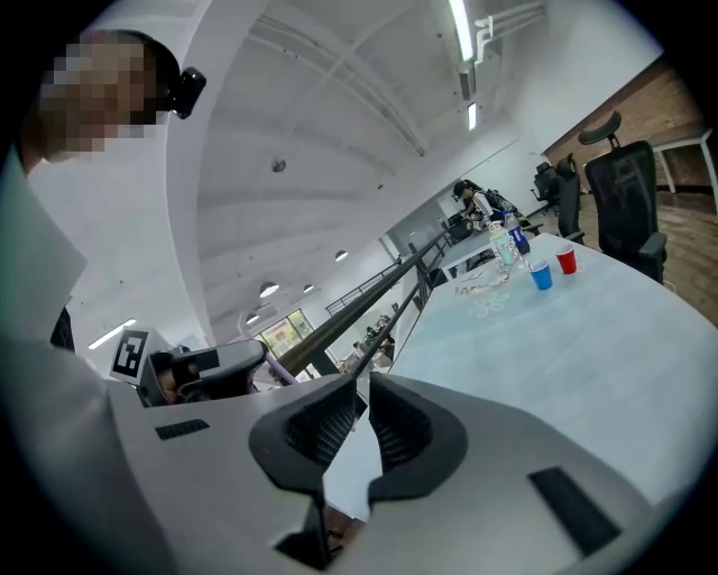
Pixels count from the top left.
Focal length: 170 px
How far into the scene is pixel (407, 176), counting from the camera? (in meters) ~5.12 metres
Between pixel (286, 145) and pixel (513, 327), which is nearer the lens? pixel (513, 327)
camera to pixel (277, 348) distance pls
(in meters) ~6.09 metres
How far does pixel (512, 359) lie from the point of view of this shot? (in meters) ~0.30 metres
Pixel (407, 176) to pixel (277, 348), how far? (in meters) ~7.99 metres
